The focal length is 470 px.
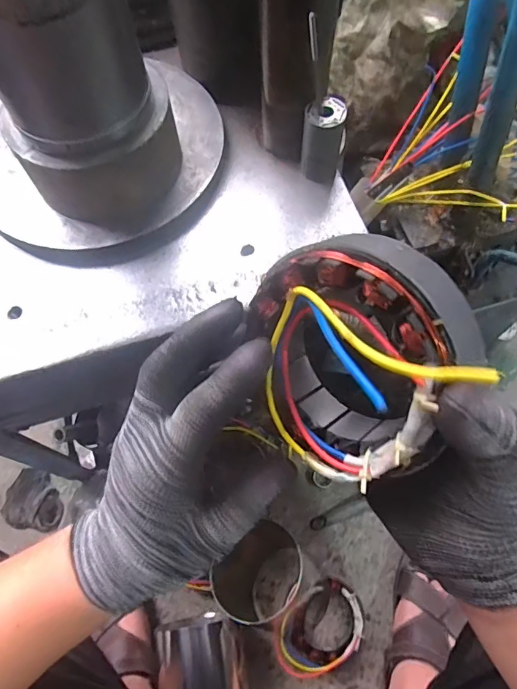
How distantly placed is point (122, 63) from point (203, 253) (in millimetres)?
167

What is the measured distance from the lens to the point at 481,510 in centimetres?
20.1

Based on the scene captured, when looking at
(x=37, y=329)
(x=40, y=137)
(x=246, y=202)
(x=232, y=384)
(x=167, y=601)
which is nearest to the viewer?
(x=232, y=384)

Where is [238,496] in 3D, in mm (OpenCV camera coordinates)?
(-11, 81, 247)

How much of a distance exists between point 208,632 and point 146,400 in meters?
0.522

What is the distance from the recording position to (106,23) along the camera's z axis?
0.331 m

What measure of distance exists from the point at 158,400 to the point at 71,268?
0.267 meters

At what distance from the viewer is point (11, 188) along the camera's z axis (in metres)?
0.474

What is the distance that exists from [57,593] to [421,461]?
216 mm

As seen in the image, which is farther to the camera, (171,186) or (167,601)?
(167,601)

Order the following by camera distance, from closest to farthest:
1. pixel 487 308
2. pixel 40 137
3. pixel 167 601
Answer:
pixel 40 137
pixel 487 308
pixel 167 601

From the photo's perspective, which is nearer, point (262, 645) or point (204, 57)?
point (204, 57)

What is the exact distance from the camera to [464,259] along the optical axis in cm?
56.2

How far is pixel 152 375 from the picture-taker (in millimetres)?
243

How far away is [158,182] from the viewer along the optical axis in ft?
1.424

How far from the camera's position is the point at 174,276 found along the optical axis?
0.447m

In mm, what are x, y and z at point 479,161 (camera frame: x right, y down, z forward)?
(228, -189, 480)

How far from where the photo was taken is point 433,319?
0.601 ft

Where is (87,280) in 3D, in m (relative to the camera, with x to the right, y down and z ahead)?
(-0.164, -0.062, 0.448)

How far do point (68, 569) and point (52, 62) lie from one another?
0.333m

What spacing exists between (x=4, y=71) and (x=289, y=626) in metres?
0.748

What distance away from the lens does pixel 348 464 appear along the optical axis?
8.91 inches

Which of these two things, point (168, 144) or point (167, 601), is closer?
point (168, 144)
